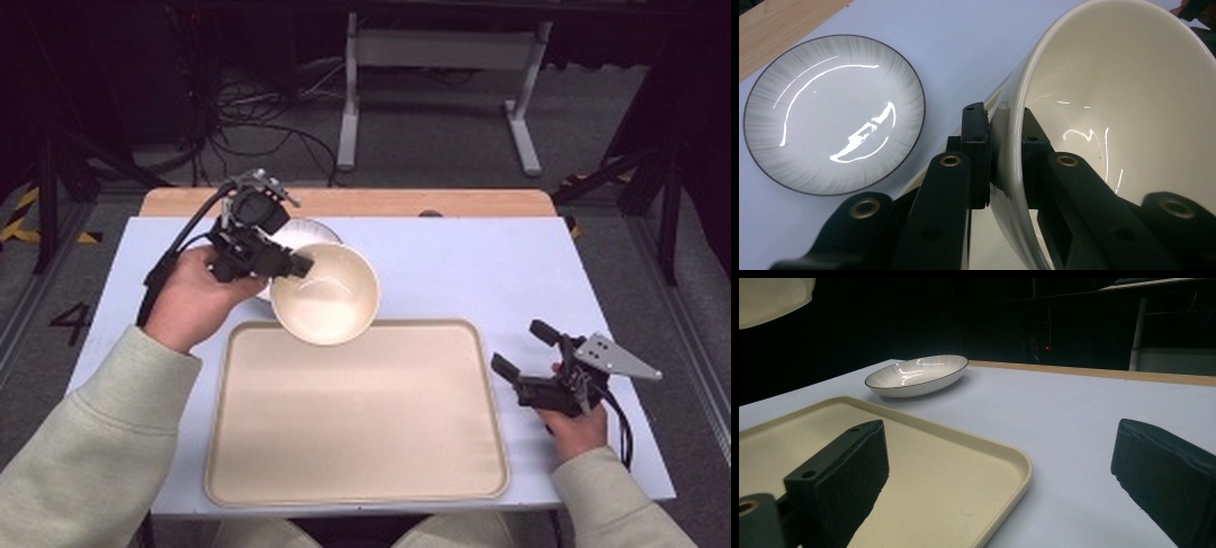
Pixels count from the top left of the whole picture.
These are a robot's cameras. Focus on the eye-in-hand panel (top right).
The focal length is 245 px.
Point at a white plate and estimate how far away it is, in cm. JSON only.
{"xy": [835, 113], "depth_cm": 28.0}
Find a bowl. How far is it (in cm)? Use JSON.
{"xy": [1121, 96], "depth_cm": 15.9}
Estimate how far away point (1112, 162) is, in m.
0.170
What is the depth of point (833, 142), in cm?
27.2
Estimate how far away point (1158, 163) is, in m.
0.157
